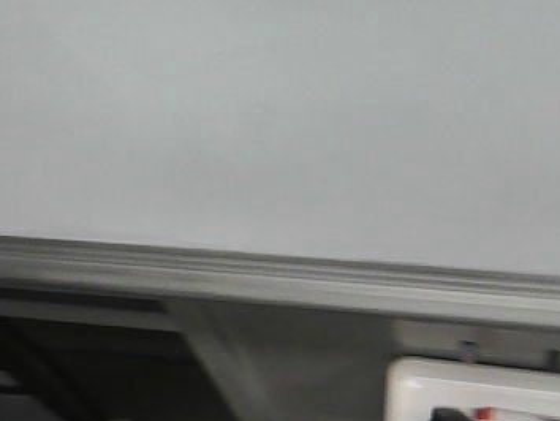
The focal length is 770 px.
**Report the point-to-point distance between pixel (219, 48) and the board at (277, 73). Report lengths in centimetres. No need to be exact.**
About 2 cm.

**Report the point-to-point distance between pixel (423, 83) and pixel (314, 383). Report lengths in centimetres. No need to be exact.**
About 24 cm.

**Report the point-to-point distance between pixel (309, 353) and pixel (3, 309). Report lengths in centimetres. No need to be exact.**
About 18 cm.

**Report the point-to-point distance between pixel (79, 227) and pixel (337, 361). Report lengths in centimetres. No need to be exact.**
About 17 cm.

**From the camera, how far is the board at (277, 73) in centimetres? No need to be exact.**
About 25 cm.

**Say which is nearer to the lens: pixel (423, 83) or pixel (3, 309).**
Pixel (423, 83).

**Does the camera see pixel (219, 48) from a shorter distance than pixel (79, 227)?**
Yep.

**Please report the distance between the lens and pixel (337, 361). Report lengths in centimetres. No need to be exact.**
About 41 cm.

